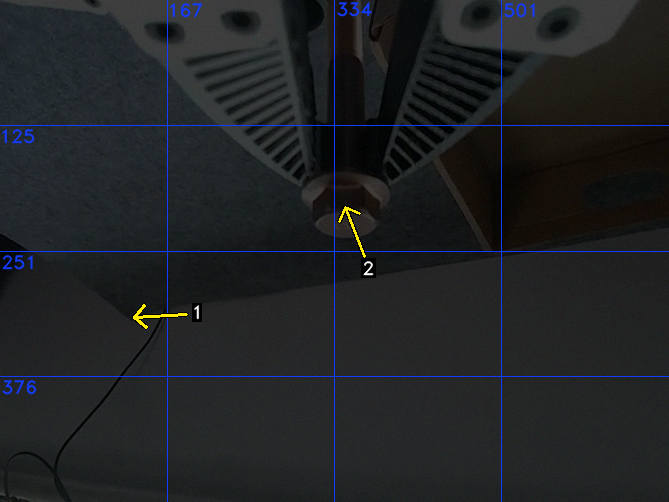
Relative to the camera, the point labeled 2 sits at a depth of 9.9 cm.
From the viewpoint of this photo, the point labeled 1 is 74.1 cm away.
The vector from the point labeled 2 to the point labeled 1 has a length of 72.7 cm.
